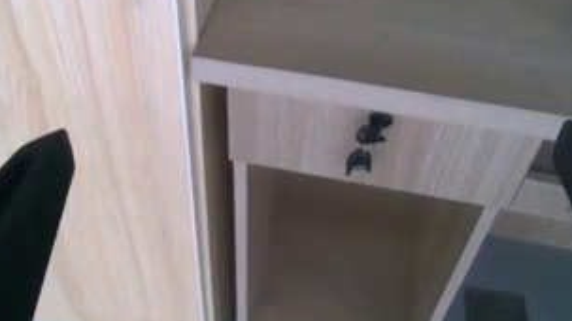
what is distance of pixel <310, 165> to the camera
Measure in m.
Around 0.623 meters.
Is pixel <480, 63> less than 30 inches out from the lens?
yes
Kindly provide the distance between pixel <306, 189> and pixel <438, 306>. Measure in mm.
Estimated: 385 millimeters.
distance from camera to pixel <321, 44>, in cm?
Depth: 56.0 centimeters.
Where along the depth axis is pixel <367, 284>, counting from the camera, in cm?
It's about 103.4 centimeters away.
